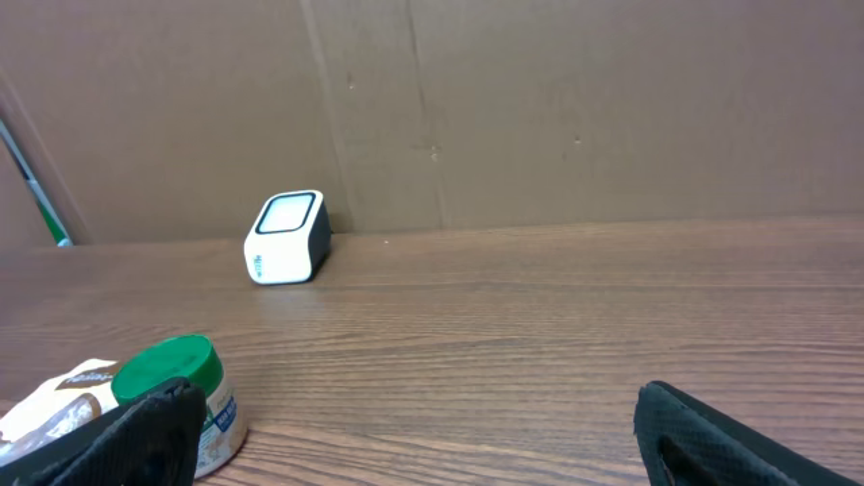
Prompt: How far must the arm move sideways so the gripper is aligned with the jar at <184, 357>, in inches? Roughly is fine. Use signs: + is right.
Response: -7

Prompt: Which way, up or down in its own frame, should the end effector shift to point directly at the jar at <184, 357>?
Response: down

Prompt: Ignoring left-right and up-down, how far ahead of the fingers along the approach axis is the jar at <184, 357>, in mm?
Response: 176

